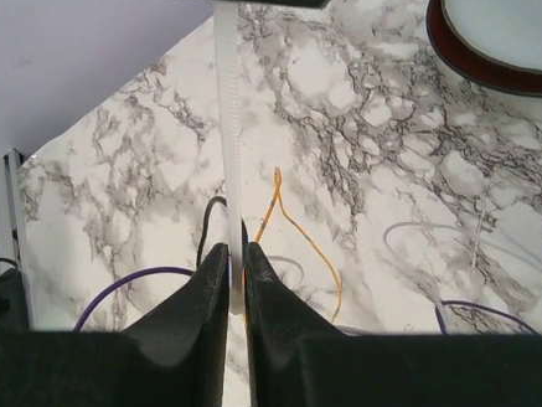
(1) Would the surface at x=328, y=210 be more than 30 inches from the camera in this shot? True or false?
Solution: False
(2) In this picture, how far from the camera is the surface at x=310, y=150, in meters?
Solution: Estimated at 0.417 meters.
